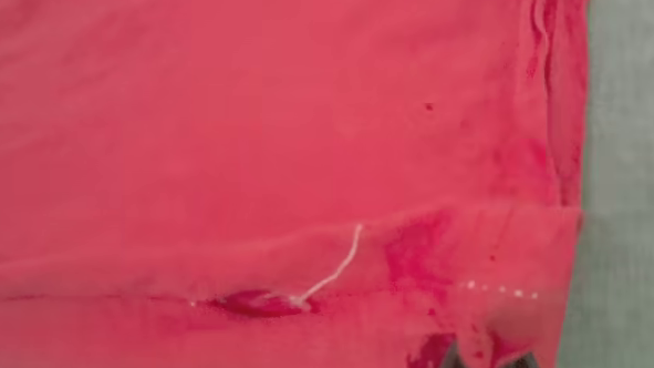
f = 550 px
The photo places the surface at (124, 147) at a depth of 222mm.
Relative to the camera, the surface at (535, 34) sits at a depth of 161mm.
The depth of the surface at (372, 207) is 160mm.
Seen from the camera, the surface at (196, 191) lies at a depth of 196mm.
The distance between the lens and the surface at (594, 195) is 148mm.
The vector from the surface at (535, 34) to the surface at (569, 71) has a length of 15mm.
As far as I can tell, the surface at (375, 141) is 172mm from the camera.
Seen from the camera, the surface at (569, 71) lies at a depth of 156mm.
